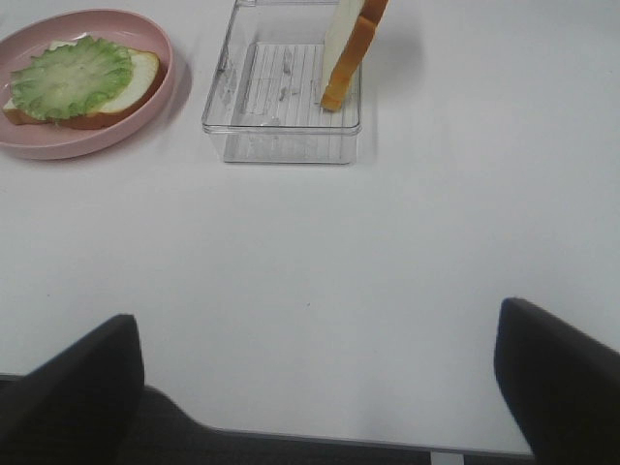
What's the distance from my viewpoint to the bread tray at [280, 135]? approx. 39.4 centimeters
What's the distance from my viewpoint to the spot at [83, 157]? approx. 44.4 centimeters
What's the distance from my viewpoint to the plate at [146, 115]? approx. 44.7 centimeters
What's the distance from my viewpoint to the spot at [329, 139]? approx. 39.3 centimeters
